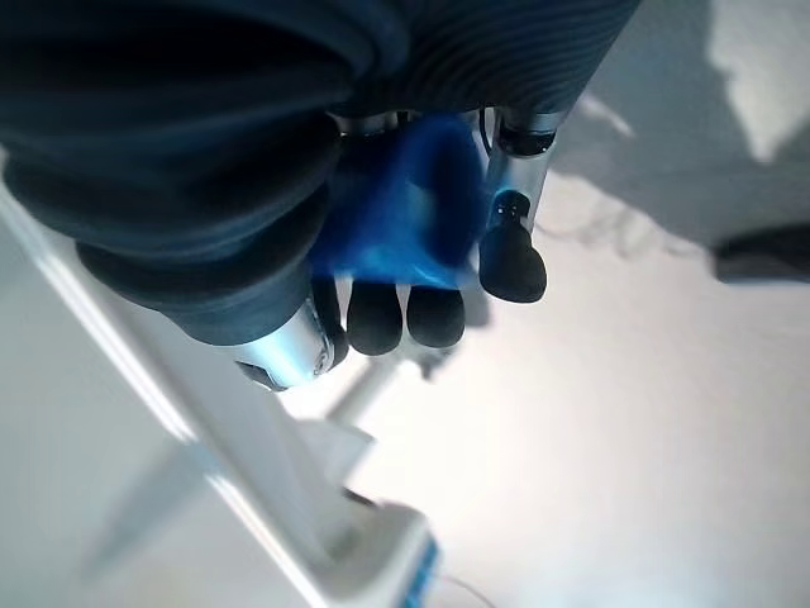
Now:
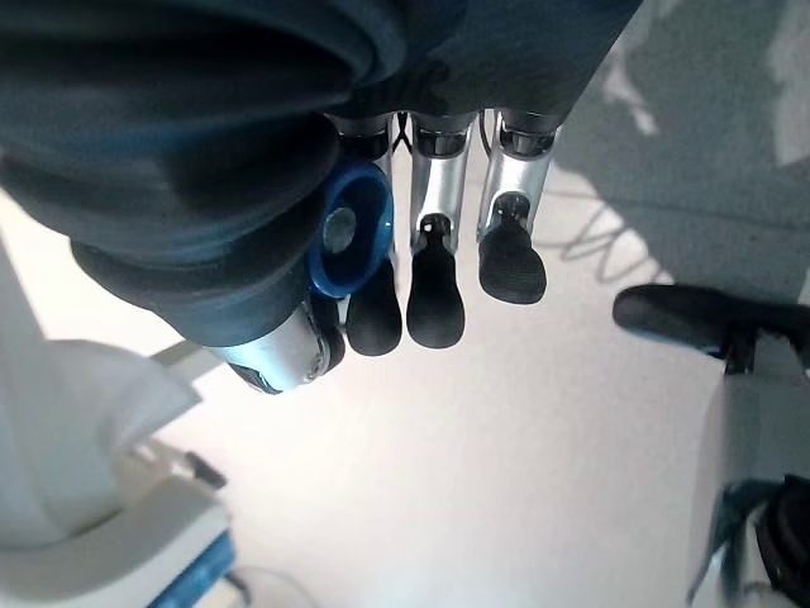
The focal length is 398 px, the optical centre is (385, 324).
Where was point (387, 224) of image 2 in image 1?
moved
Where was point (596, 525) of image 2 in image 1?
[742, 474]
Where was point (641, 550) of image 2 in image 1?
[795, 488]
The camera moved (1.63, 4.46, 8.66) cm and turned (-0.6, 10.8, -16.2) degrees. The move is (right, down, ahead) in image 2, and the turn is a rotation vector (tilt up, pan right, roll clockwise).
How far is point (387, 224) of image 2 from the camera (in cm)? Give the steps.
Same point in image 1: it moved, so can't triangulate
Estimated depth ≈ 10.8 cm
